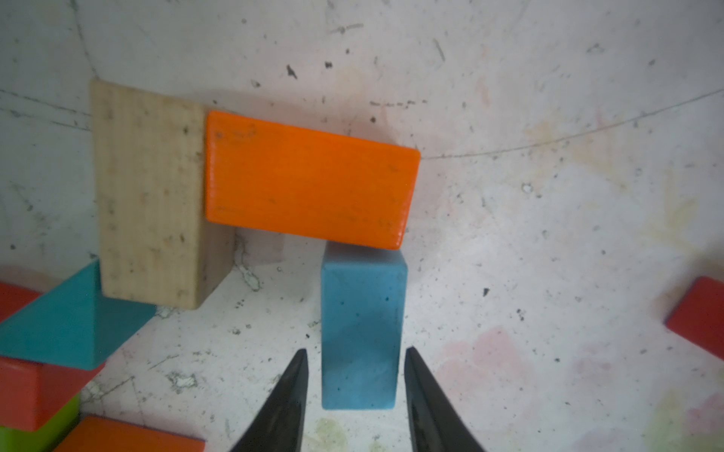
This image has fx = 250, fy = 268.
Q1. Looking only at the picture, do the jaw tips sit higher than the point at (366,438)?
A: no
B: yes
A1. B

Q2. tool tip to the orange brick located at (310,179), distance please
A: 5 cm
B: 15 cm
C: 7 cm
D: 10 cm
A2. C

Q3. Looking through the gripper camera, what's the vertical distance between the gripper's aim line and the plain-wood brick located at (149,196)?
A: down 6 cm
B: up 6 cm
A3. B

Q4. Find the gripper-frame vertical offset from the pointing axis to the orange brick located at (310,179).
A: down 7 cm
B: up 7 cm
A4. B

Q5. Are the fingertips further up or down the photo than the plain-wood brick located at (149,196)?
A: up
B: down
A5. B

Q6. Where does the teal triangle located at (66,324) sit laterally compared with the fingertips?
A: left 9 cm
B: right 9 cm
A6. A

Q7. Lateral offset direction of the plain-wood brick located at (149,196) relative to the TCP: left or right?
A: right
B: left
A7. B

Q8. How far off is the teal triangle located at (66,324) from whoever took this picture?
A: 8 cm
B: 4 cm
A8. A

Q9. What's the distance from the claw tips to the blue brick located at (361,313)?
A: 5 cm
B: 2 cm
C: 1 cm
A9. B

